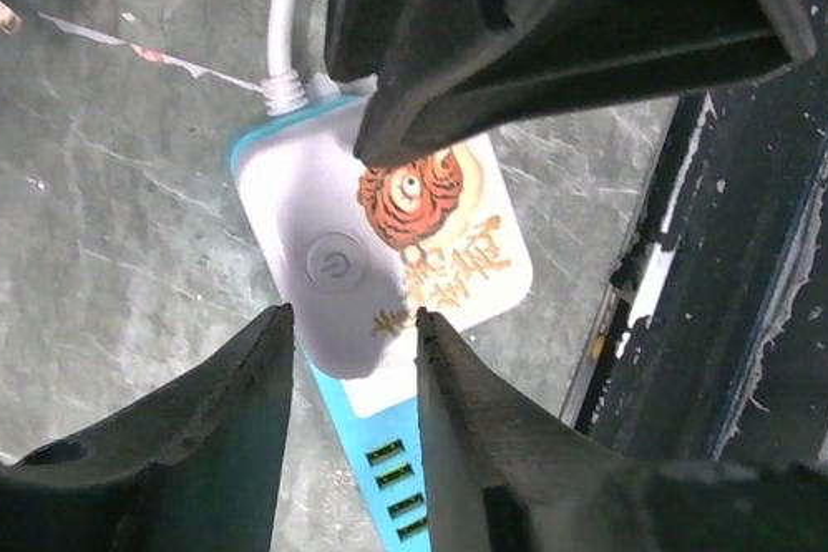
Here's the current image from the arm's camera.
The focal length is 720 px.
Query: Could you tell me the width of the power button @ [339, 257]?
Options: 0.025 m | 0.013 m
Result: 0.013 m
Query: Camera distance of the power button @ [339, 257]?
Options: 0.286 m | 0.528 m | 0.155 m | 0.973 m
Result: 0.155 m
